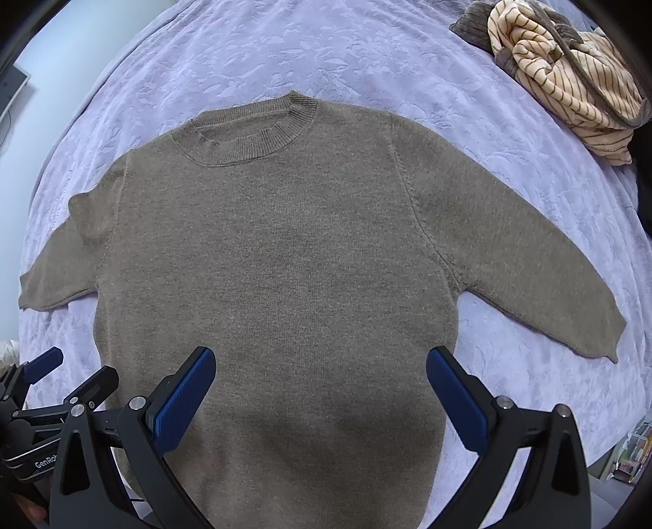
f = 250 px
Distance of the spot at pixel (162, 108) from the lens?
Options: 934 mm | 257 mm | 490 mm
257 mm
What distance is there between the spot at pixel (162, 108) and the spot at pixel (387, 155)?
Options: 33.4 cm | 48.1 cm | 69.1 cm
33.4 cm
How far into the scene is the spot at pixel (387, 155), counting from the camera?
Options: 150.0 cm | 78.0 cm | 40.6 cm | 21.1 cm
21.1 cm
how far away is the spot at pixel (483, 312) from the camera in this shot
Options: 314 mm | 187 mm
187 mm
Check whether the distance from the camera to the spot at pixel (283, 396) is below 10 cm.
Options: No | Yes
No
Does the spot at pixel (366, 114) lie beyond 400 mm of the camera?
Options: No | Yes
No
